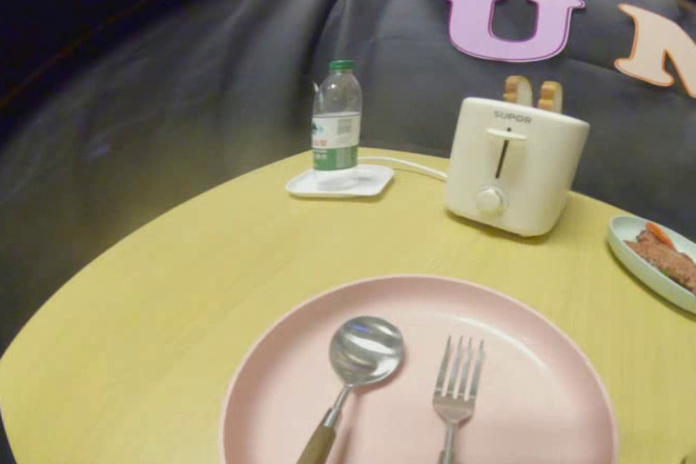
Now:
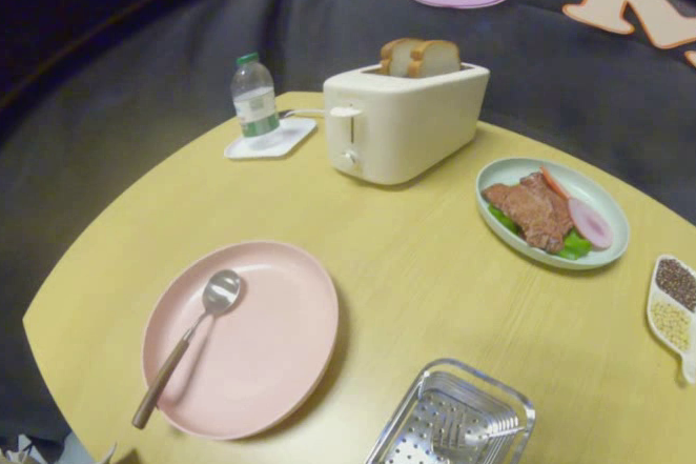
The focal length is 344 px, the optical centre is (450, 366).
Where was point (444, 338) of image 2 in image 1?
[670, 395]
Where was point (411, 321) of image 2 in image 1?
[636, 381]
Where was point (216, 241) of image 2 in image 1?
[313, 284]
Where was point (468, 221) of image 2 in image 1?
[618, 277]
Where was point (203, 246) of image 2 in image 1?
[292, 290]
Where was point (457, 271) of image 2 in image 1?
[643, 326]
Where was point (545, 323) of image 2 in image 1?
out of view
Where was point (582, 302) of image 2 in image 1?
out of view
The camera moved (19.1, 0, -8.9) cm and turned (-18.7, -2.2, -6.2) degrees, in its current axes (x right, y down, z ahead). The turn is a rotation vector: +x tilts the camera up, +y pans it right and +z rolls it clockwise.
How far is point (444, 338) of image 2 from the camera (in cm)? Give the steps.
Same point in image 1: (670, 395)
Lens distortion: too large to triangulate
Depth ≈ 31.6 cm
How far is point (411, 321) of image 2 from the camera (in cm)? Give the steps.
Same point in image 1: (636, 381)
Lens distortion: too large to triangulate
Depth ≈ 31.7 cm
